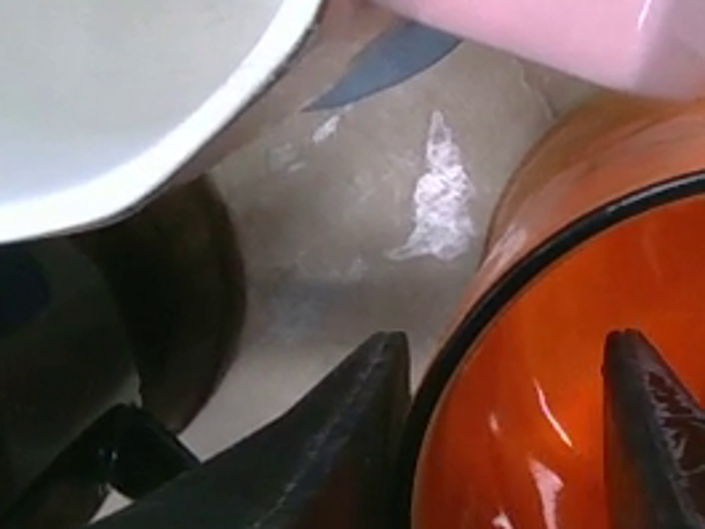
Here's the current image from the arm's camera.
[INFO] the point at x=222, y=420 distance to camera: 23.3 cm
[INFO] depth reading for the point at x=393, y=212: 21.2 cm
[INFO] camera range to the point at x=116, y=263: 18.9 cm
[INFO] true distance the point at x=30, y=479 to the point at x=222, y=420: 8.6 cm
